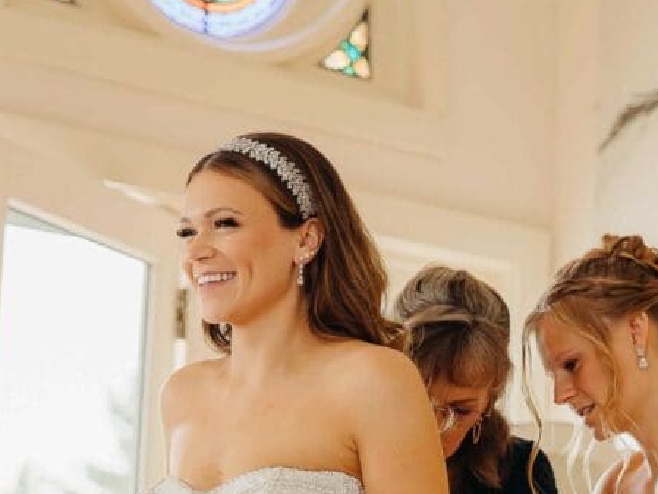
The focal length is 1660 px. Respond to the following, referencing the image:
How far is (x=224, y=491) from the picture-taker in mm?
2776

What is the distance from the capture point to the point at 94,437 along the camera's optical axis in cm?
481

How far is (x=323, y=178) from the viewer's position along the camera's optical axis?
2.96 meters

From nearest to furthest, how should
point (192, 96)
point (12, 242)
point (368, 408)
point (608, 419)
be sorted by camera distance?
point (368, 408)
point (608, 419)
point (12, 242)
point (192, 96)

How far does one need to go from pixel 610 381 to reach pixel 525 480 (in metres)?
0.41

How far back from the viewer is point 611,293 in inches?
135

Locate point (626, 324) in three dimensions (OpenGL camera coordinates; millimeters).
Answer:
(613, -160, -3404)

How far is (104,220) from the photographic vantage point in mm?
4911

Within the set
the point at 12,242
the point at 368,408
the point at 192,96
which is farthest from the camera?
the point at 192,96

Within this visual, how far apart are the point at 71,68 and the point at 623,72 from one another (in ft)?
6.83

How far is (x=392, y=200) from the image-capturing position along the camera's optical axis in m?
5.79

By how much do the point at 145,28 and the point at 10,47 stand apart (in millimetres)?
538

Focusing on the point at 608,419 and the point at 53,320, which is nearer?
the point at 608,419

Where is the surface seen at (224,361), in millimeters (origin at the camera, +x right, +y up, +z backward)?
(-196, -216, -3130)

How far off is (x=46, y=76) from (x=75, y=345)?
872mm

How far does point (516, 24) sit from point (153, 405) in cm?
223

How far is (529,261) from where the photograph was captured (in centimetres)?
615

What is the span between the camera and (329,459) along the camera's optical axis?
276 cm

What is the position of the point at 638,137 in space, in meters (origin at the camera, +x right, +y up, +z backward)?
(1.10, 0.39, -5.87)

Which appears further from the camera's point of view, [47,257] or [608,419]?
[47,257]

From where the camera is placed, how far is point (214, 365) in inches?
124

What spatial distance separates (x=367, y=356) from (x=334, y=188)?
1.14ft

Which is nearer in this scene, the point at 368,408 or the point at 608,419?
the point at 368,408
